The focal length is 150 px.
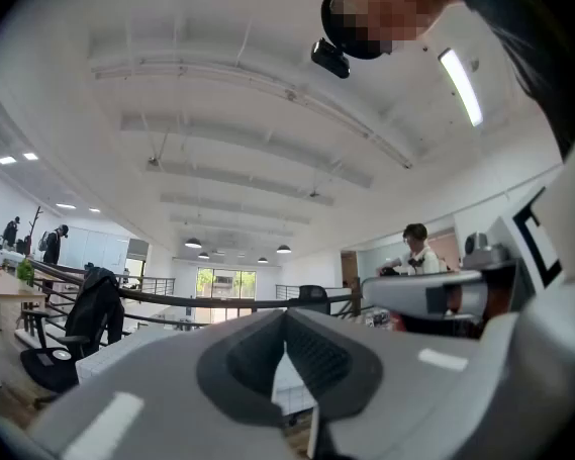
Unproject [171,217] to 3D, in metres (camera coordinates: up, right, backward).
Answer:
(0.441, -3.966, -4.415)

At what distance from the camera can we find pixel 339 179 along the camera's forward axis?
11.614 ft

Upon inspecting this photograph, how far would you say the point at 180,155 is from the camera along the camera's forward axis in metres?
2.58

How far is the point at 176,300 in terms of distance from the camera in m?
1.06

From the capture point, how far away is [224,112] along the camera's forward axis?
1.94 metres

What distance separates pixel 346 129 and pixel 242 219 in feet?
13.43

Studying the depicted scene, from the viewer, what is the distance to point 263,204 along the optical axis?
4.64 metres

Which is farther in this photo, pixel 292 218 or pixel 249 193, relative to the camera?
pixel 292 218

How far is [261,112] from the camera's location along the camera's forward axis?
6.606 ft

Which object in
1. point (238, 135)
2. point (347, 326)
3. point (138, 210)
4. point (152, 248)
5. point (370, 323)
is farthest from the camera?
point (152, 248)

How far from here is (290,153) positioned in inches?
110.06

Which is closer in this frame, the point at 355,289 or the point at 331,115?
the point at 331,115

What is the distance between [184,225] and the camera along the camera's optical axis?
4809 mm

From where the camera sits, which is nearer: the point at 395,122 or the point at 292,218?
the point at 395,122

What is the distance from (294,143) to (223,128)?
128.7 centimetres

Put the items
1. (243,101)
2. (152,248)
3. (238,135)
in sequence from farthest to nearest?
(152,248)
(238,135)
(243,101)

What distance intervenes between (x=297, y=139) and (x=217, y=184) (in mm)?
2298

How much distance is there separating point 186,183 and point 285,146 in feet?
8.85

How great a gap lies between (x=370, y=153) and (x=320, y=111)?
1.47 metres

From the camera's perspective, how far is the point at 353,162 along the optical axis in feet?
9.80

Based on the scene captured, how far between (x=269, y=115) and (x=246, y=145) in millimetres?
658

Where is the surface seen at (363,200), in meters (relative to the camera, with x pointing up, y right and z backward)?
(0.790, 2.028, -3.837)

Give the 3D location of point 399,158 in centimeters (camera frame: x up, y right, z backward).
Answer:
(141.5, 220.4, -247.9)
